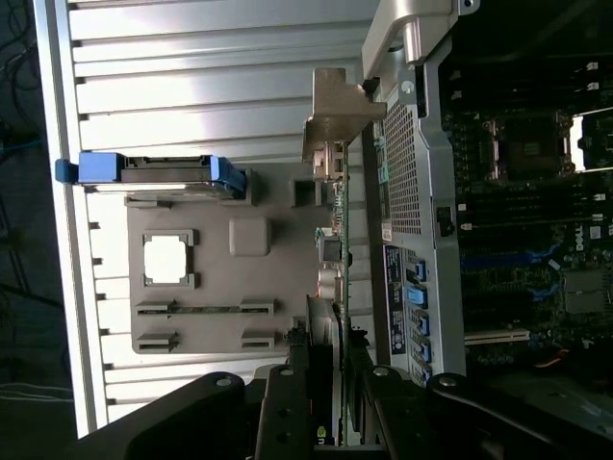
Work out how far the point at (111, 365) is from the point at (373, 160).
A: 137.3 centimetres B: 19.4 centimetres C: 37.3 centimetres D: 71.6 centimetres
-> C
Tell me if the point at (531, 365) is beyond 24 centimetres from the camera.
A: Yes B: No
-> A
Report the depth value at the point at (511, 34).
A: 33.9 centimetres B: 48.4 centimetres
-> A
